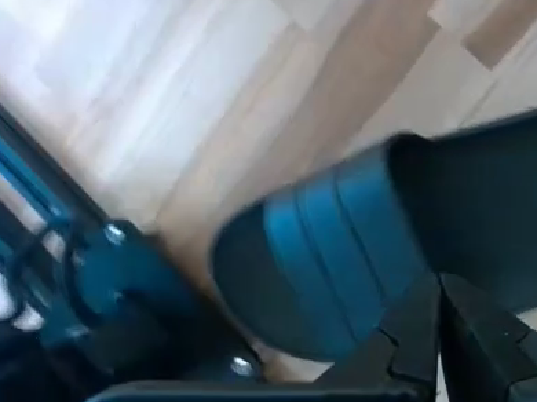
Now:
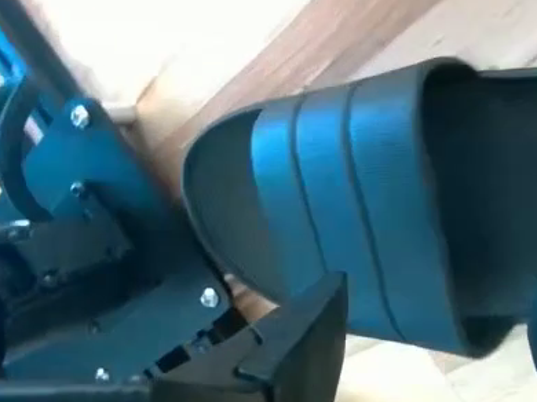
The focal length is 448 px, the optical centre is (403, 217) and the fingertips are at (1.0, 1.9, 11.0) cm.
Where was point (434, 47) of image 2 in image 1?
[390, 129]
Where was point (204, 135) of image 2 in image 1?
[222, 232]
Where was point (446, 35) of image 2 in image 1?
[398, 118]
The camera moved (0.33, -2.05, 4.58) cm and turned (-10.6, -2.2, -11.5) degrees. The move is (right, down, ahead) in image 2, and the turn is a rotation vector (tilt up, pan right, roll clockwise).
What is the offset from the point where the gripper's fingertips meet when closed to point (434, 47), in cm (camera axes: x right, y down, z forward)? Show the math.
Match in image 1: (390, 129)
Lens distortion: small
Corrected for the turn = (390, 129) rotated by (10.6, 2.2, 11.5) degrees = (434, 40)
Shift in y = 40 − 47 = -7 px, too small to triangulate
Depth ≈ 17.4 cm
Right of the camera = (x − centre x) × depth ÷ focal length = (434 − 403) × 17.4 ÷ 448 = 1.2 cm
Down from the camera = (y − centre y) × depth ÷ focal length = (47 − 217) × 17.4 ÷ 448 = -6.6 cm
From the fingertips = (right, down, depth) − fingertips = (1.2, -6.6, 17.4) − (1.0, 1.9, 11.0) = (0.2, -8.5, 6.4) cm
Is that point where the fingertips would close? no
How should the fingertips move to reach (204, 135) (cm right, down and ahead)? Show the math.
Match in image 1: (222, 232)
Lens distortion: small
Corrected for the turn = (222, 232) rotated by (10.6, 2.2, 11.5) degrees = (248, 114)
Shift in x = 248 − 204 = 44 px
Pixels from centre = 248 − 403 = -155 px
Depth = (focal length × move right − pixels from centre × move ahead) ÷ shift = (448 × 0.33 − (-155) × 4.58) ÷ 44 = (147.84 − (-709.9)) ÷ 44 = 857.74 ÷ 44 = 19.5 cm
Right of the camera = (x − centre x) × depth ÷ focal length = (204 − 403) × 19.5 ÷ 448 = -8.7 cm
Down from the camera = (y − centre y) × depth ÷ focal length = (135 − 217) × 19.5 ÷ 448 = -3.6 cm
From the fingertips = (right, down, depth) − fingertips = (-8.7, -3.6, 19.5) − (1.0, 1.9, 11.0) = (-9.7, -5.5, 8.5) cm
Is that point where the fingertips would close? no
